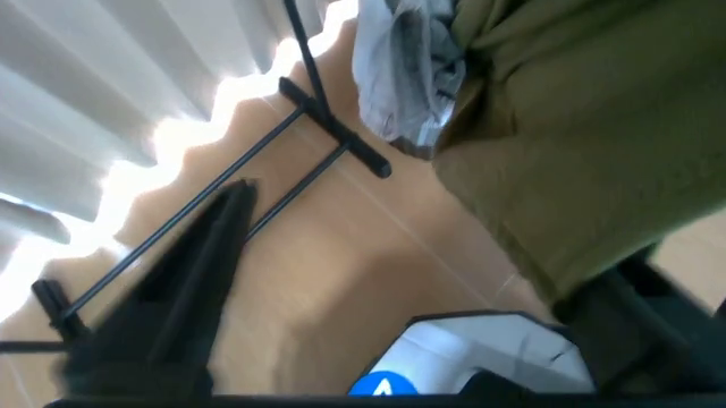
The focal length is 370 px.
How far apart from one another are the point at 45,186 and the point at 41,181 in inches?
0.61

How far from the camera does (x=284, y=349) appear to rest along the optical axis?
778mm

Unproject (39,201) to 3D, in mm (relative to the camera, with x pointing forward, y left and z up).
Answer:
(800, 688, 3)

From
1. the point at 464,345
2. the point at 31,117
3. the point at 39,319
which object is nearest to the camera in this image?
the point at 464,345

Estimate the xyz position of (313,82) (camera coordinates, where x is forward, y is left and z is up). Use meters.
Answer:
(0.811, 0.098, 0.263)

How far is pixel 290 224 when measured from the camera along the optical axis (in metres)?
0.882

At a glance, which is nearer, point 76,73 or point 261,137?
point 76,73

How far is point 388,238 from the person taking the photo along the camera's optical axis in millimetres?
842

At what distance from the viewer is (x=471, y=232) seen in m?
0.823

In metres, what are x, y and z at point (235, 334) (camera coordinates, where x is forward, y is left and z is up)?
(0.800, 0.266, -0.285)

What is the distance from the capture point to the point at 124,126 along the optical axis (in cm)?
84.1

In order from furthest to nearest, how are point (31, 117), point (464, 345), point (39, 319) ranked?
point (39, 319), point (31, 117), point (464, 345)

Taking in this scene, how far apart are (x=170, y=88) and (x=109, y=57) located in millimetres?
137

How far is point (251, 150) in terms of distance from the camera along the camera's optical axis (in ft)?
3.153

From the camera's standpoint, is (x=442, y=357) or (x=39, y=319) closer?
(x=442, y=357)

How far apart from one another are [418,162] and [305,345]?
485mm

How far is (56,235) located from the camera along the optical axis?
0.880 m

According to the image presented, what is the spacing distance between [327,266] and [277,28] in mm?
638

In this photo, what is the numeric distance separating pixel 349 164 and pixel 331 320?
370 millimetres

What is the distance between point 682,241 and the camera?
771 millimetres

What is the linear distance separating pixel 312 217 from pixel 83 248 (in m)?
0.581

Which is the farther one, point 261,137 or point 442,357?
point 261,137

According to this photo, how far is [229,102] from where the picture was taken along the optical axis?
1.021m
